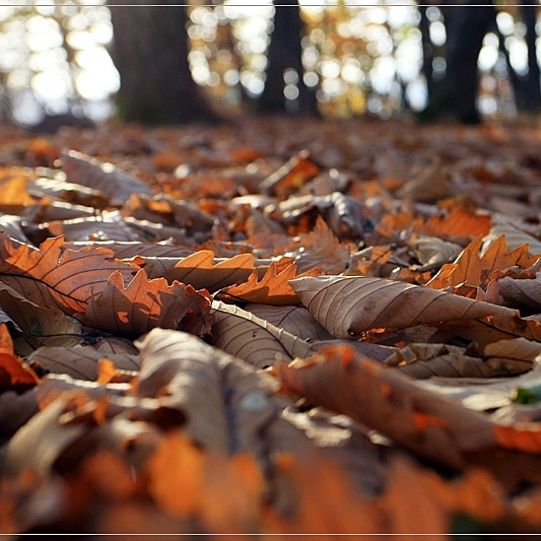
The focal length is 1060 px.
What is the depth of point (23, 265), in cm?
65.6
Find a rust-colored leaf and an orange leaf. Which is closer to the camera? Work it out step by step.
Rust-colored leaf: at (51, 269), depth ≈ 65.0 cm
Orange leaf: at (388, 404), depth ≈ 47.6 cm
Compare the depths: 47.6 < 65.0
Closer to the camera: orange leaf
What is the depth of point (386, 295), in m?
0.624
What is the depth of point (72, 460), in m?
0.460
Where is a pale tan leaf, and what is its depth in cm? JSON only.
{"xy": [387, 305], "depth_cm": 62.2}
